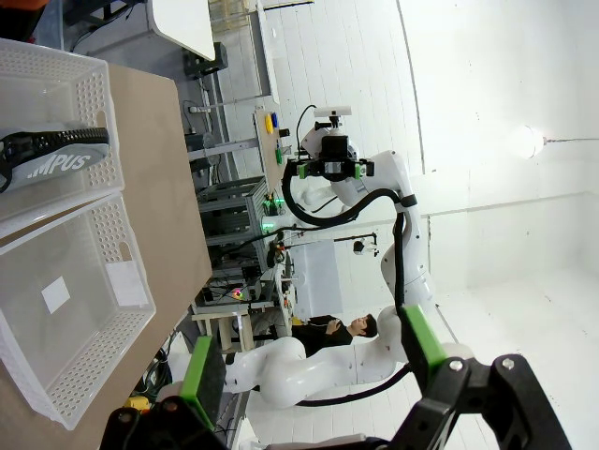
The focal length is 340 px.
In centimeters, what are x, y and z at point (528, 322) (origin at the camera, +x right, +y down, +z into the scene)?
(264.4, 106.8, 322.4)

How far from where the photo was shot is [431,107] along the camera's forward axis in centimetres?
369.7

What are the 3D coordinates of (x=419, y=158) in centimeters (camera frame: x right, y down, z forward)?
(145.4, -86.1, 391.5)

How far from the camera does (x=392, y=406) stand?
256.4cm

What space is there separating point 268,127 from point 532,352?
333.4 centimetres

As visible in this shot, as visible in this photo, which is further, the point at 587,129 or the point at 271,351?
the point at 587,129

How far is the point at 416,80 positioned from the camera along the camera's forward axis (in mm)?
3626

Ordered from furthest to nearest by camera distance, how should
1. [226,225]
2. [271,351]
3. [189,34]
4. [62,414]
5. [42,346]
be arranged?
[226,225]
[189,34]
[271,351]
[42,346]
[62,414]

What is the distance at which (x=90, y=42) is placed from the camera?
1494mm

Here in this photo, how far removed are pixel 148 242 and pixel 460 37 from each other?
423.0 centimetres

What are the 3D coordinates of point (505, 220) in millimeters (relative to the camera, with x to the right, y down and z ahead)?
(2729, -119, 3953)

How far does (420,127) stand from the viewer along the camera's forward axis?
3.794 metres

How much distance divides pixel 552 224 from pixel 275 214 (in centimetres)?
384.5

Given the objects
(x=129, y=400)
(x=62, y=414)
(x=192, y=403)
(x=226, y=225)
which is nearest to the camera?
(x=192, y=403)

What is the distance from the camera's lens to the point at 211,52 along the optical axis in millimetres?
1267

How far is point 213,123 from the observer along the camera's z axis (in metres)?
3.794

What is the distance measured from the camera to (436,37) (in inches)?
134.41

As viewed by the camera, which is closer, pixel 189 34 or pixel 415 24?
pixel 189 34

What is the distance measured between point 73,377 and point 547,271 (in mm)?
5369

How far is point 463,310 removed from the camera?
12.725 feet

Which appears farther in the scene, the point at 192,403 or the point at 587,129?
the point at 587,129

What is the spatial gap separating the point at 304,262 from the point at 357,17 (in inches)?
117.81

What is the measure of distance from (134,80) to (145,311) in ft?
1.646
